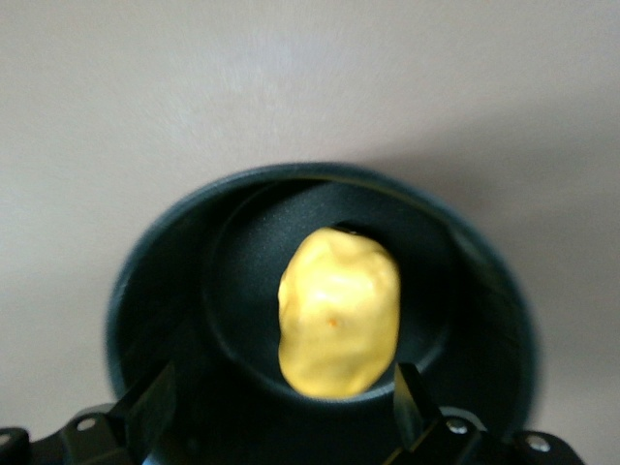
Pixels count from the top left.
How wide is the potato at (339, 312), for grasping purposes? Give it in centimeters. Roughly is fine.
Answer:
Approximately 6 centimeters.
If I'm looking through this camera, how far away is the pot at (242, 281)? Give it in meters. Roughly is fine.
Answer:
The depth is 0.23 meters.
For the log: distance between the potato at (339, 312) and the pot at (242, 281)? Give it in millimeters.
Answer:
My estimate is 73 millimeters.
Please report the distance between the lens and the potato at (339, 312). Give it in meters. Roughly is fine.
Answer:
The depth is 0.18 meters.
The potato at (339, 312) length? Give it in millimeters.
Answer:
Roughly 89 millimeters at its longest.
